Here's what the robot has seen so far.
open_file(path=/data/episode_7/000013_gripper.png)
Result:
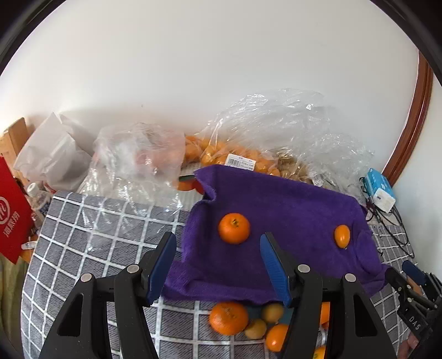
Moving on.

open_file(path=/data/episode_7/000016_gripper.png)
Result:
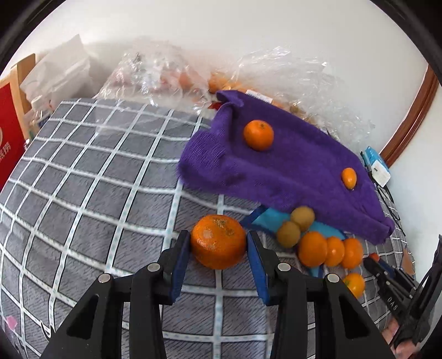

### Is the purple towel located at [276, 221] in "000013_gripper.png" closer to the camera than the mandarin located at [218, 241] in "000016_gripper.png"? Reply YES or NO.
NO

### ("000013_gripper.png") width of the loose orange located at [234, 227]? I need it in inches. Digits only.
1.7

